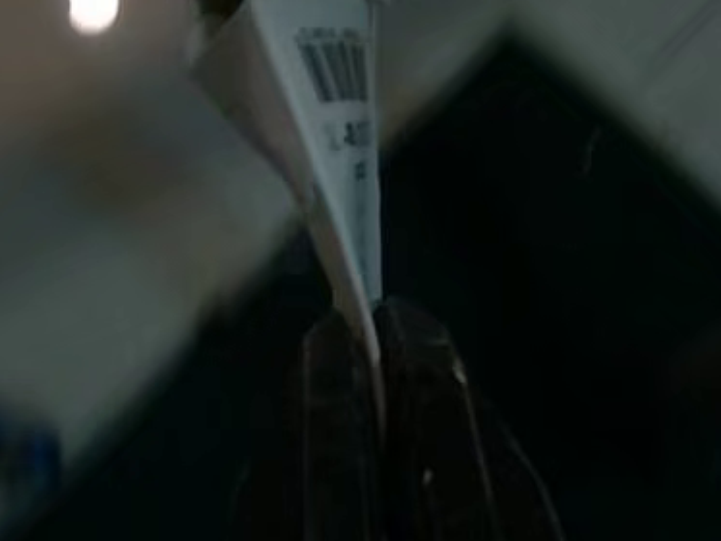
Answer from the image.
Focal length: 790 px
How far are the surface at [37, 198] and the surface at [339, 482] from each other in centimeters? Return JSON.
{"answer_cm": 82.1}

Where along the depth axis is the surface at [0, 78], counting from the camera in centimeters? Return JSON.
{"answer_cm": 82.7}

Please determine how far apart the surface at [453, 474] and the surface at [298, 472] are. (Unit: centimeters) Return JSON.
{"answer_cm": 1.4}

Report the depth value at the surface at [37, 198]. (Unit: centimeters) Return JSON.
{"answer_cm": 81.5}

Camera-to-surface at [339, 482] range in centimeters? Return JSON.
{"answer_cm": 7.4}

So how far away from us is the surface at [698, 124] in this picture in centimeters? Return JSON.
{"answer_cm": 90.6}

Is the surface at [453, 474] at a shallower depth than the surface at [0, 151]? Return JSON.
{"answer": true}

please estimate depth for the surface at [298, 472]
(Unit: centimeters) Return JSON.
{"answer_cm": 7.5}

